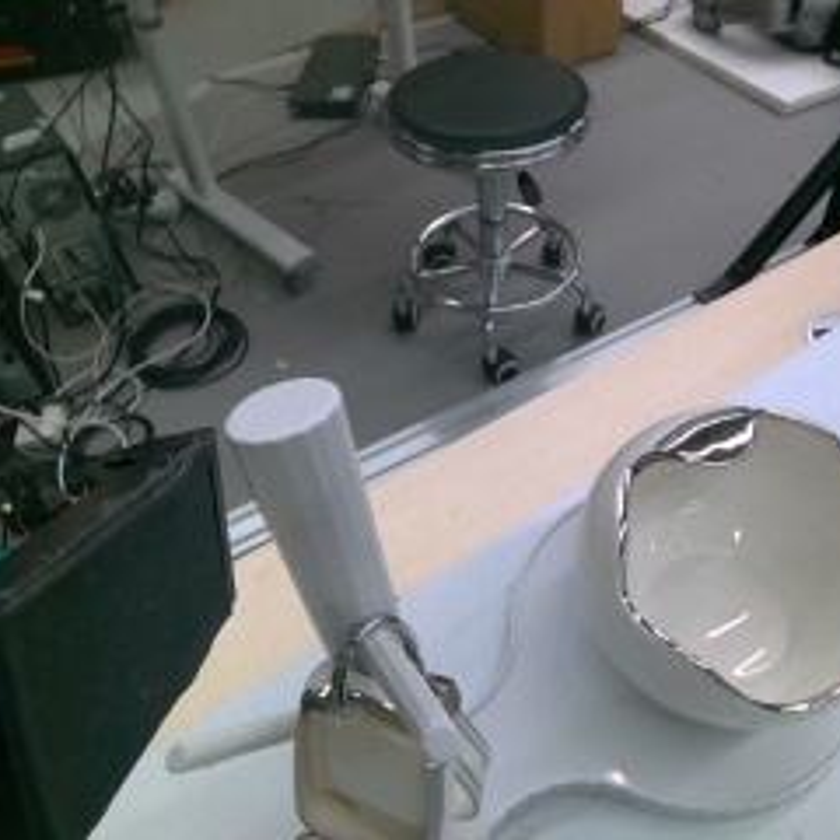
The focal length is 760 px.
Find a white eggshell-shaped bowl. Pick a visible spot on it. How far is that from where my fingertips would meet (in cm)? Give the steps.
Where the fingertips would meet: at (579, 470), depth ≈ 11.4 cm
White eggshell-shaped bowl: at (743, 533), depth ≈ 36.3 cm
Forward = object depth − fingertip depth = 36.3 − 11.4 = 24.9 cm
Right of the fingertips ≈ 10.0 cm
Down from the fingertips ≈ 4.7 cm
Straight-line distance = √(forward² + right² + down²) = √(24.9² + 10.0² + 4.7²) = 27.2 cm
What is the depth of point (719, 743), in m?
0.33
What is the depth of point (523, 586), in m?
0.38
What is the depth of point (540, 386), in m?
1.37
